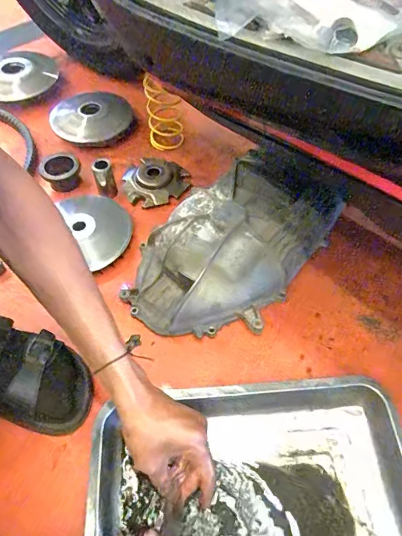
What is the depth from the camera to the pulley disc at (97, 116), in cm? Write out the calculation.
Edge pixels: (48, 119), (136, 119)
Physical size across the line of sight ≈ 17.8 cm
Apparent size = 136 − 48 = 88 px
Focal length ≈ 390 px
Distance from the camera = focal length × physical size / apparent size = 390 × 17.8 / 88 = 78.9 cm
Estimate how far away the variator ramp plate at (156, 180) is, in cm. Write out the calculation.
Edge pixels: (122, 183), (190, 183)
Physical size across the line of sight ≈ 12.3 cm
Apparent size = 190 − 122 = 68 px
Distance from the camera = focal length × physical size / apparent size = 390 × 12.3 / 68 = 70.5 cm
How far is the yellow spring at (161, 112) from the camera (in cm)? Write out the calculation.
Edge pixels: (149, 74), (160, 150)
Physical size across the line of sight ≈ 14.2 cm
Apparent size = √((160 − 149)² + (150 − 74)²) = 77 px
Distance from the camera = focal length × physical size / apparent size = 390 × 14.2 / 77 = 71.9 cm
